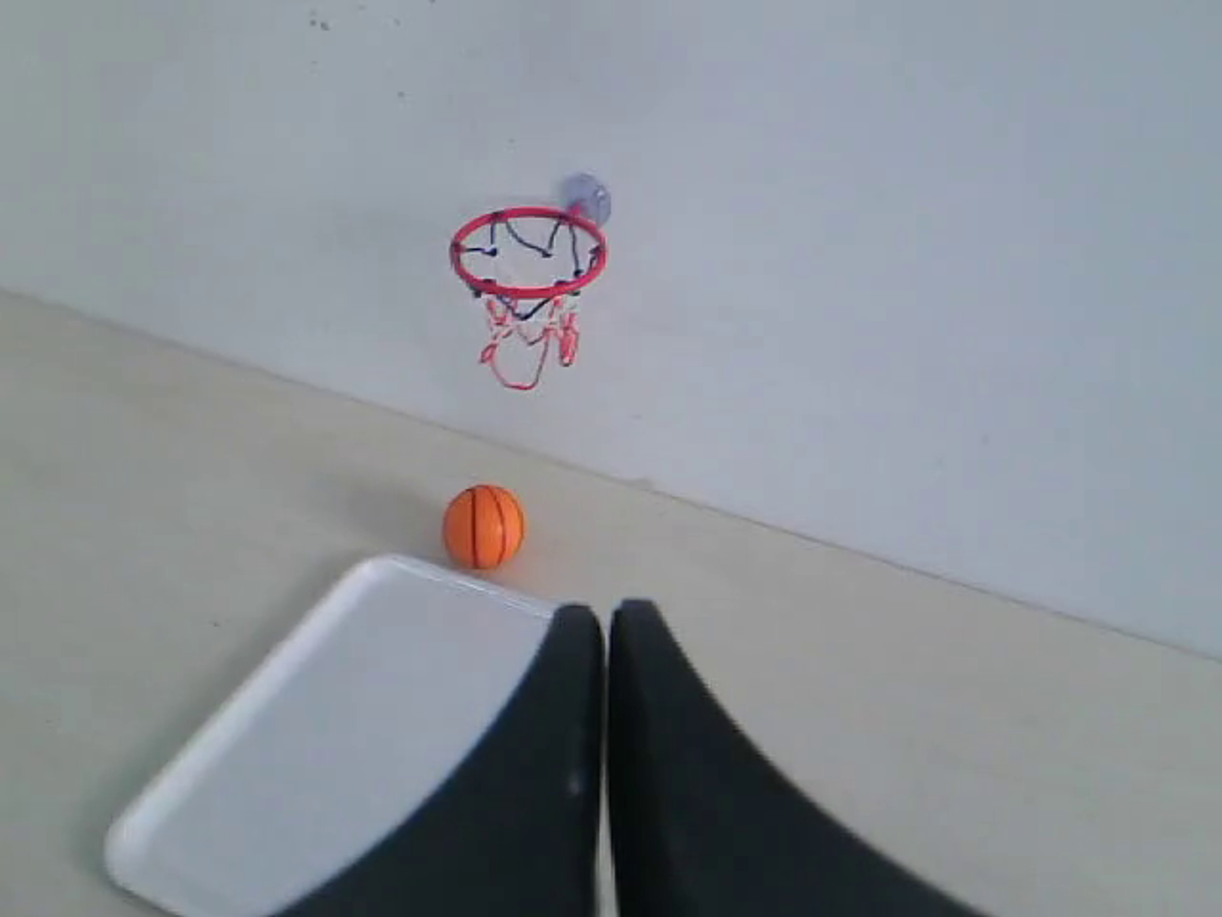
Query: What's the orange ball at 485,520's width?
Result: 5.6 cm
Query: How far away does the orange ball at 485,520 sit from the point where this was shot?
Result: 65.9 cm
